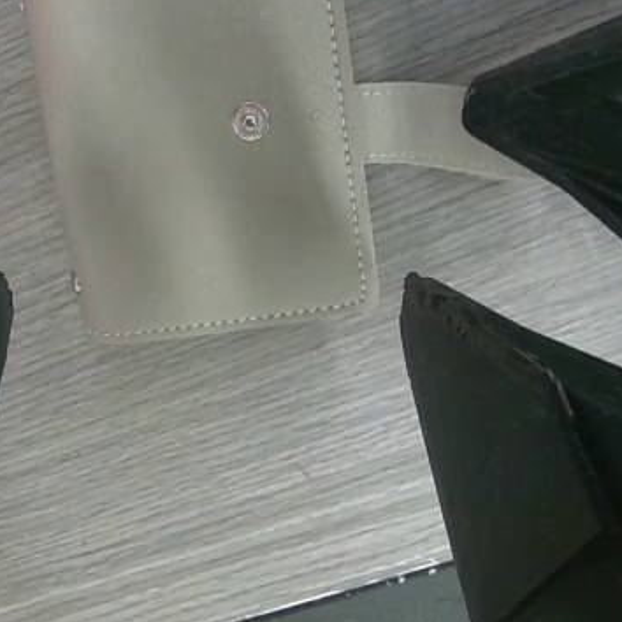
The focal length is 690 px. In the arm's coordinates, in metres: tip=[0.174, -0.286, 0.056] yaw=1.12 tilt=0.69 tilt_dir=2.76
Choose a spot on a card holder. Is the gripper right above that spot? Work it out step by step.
Card holder: pixel (211, 127)
Where the gripper would land: (209, 268)
Offset right in the image: about 0.000 m
Offset up in the image: about 0.034 m
Image right, in the arm's axes = (cos(yaw), sin(yaw)) = (cos(1.12), sin(1.12)) = (0.436, 0.900)
Image up, in the arm's axes = (-sin(yaw), cos(yaw)) = (-0.900, 0.436)
Move = offset right * image right + offset up * image up = 0.000 * (0.436, 0.900) + 0.034 * (-0.900, 0.436) = (-0.031, 0.015) m
New position = tip + move = (0.174, -0.286) + (-0.031, 0.015) = (0.143, -0.271) m
Distance to move = sqrt((-0.031)^2 + 0.015^2) = 0.034 m
Lined up (within 0.02 m)? 0.034 >= 0.02, so no
